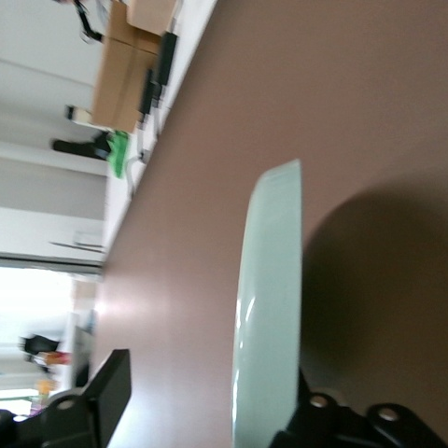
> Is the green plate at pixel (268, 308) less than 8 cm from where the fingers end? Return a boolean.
true
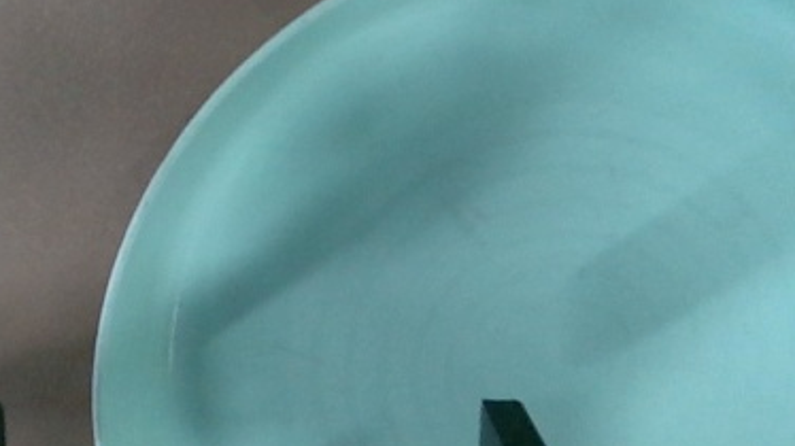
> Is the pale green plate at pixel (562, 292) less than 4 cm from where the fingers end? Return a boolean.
false
